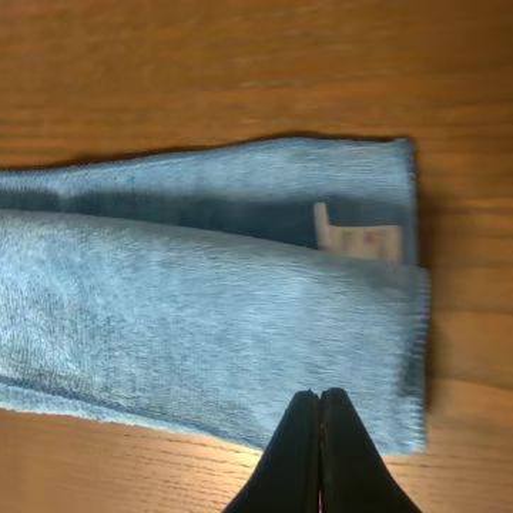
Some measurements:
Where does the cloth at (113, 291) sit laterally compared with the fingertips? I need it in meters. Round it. 0.08 m left
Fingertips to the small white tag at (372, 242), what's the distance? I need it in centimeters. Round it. about 9 cm
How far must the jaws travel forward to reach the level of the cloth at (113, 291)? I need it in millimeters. about 87 mm
